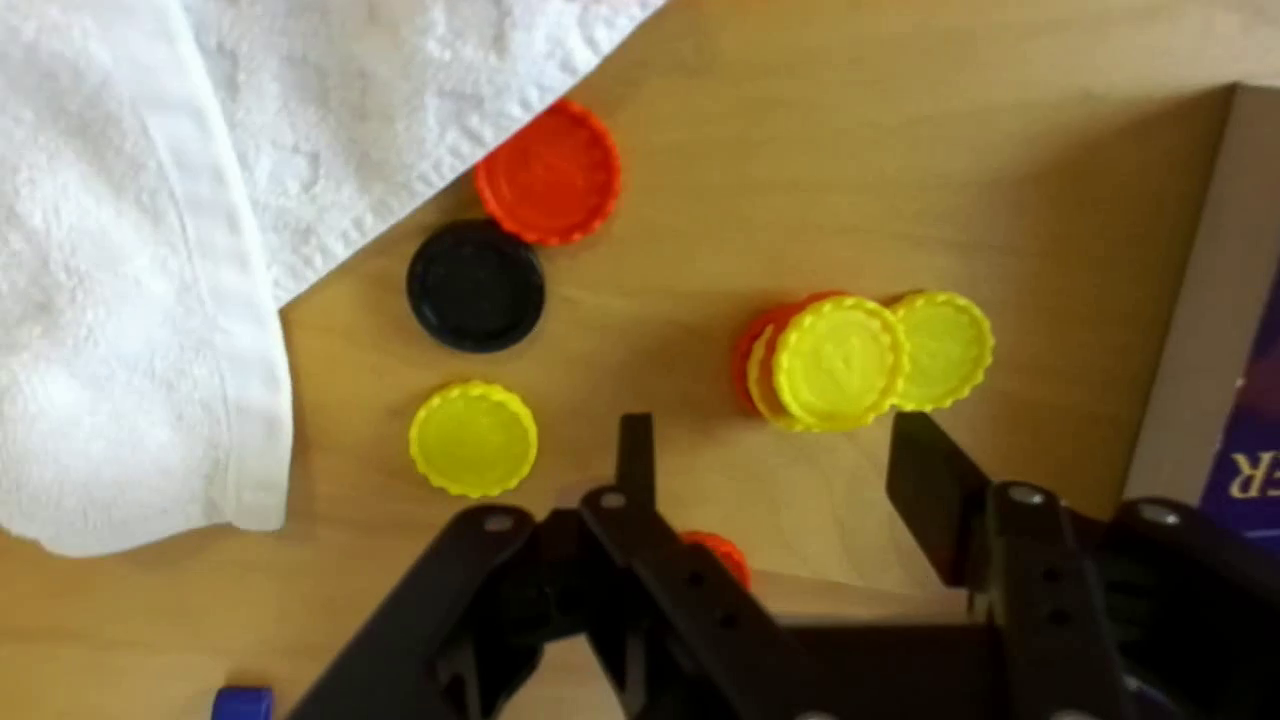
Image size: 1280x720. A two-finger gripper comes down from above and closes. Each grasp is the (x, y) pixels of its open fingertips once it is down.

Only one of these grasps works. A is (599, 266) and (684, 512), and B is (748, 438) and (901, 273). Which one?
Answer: B

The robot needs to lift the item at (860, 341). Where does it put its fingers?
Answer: [[778, 248], [828, 432]]

